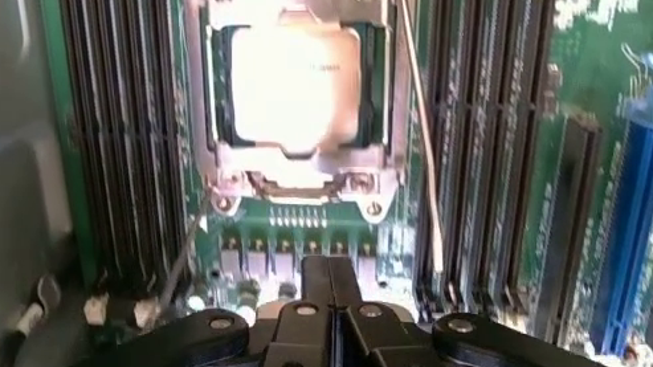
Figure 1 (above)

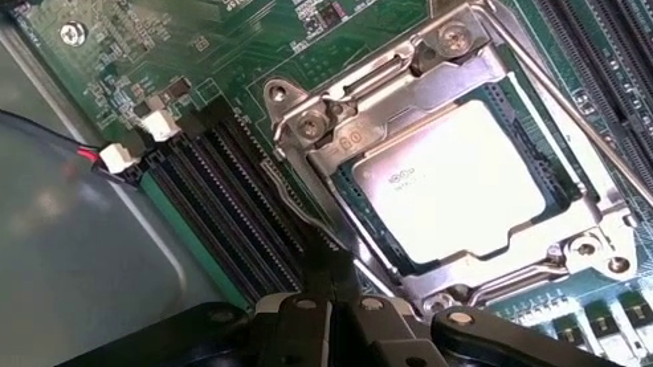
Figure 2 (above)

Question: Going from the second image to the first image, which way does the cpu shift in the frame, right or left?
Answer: left

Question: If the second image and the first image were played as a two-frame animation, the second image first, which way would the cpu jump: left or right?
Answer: left

